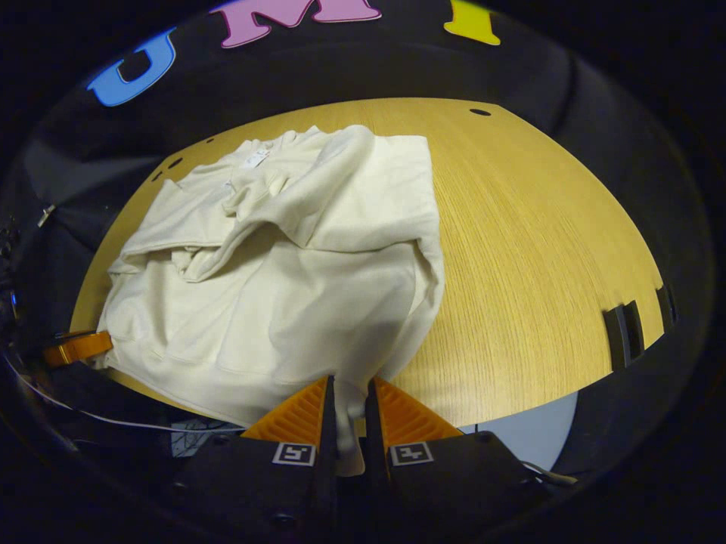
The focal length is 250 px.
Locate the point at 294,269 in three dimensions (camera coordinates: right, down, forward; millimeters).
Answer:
(-63, -3, 217)

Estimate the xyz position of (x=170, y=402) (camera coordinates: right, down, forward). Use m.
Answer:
(-0.204, 0.160, 0.161)

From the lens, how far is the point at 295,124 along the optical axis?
472mm

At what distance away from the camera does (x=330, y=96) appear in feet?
1.676

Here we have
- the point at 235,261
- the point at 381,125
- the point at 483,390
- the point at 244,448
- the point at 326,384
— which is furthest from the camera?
the point at 381,125

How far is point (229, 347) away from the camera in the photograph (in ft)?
0.590

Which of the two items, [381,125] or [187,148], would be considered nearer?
[381,125]

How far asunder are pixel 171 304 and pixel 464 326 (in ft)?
1.035

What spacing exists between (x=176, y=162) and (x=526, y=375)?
0.923m

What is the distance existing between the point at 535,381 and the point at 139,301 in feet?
1.450

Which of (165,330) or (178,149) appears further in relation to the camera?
(178,149)

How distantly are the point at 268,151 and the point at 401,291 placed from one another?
1.253ft

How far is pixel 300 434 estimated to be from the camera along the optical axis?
3.07 inches

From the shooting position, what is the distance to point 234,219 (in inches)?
9.69

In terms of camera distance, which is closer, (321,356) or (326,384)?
(326,384)

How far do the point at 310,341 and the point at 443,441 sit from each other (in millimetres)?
135

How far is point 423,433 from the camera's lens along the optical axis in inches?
3.11

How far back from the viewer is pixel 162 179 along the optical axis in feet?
1.488

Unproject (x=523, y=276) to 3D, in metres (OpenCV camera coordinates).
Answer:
(0.161, 0.003, 0.204)

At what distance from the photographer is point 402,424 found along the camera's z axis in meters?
0.088

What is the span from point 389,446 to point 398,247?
0.604 ft

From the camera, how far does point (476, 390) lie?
0.513 feet

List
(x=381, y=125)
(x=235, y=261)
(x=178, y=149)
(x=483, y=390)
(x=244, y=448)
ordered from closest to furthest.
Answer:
1. (x=244, y=448)
2. (x=483, y=390)
3. (x=235, y=261)
4. (x=381, y=125)
5. (x=178, y=149)
